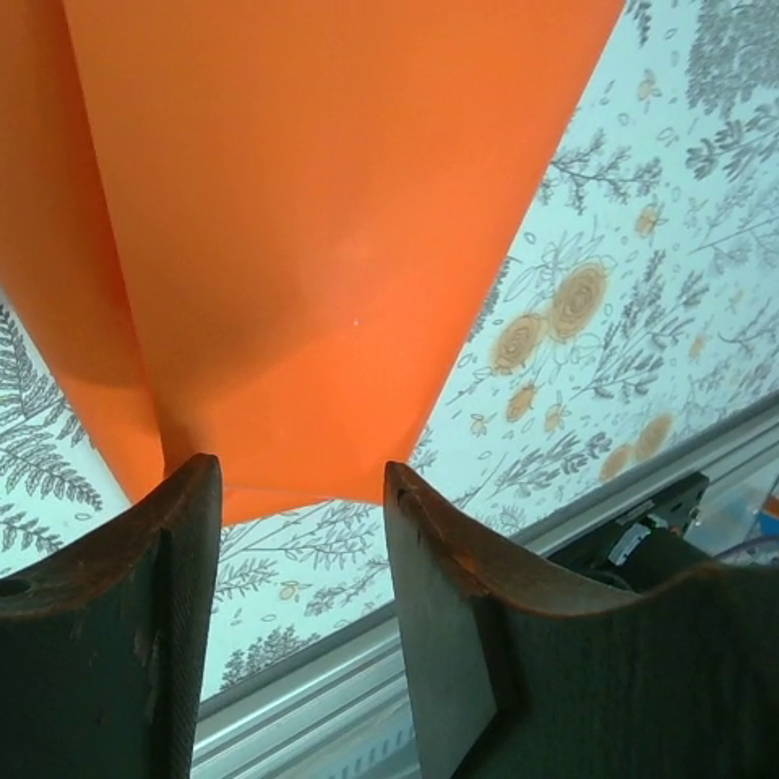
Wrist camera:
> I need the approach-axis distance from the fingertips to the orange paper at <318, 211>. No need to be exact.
Approximately 6 centimeters.
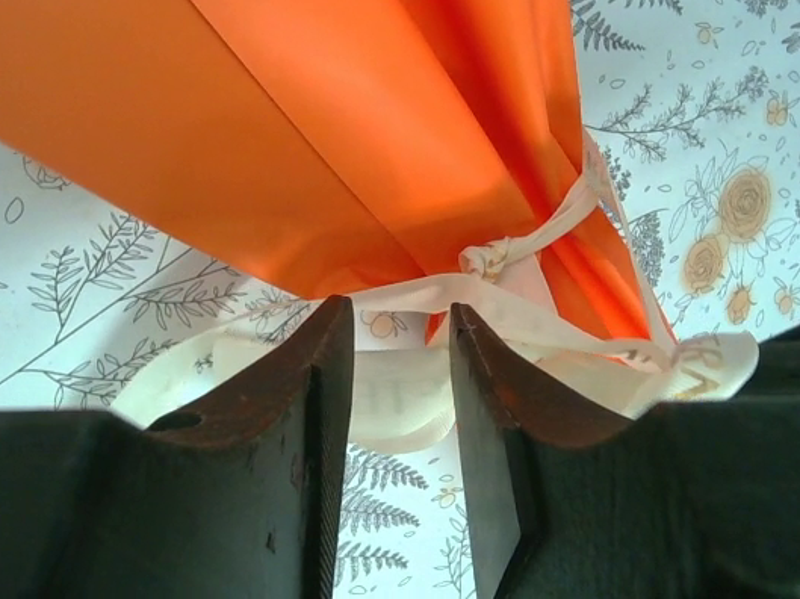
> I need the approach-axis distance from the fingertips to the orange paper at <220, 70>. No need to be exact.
Approximately 4 centimeters.
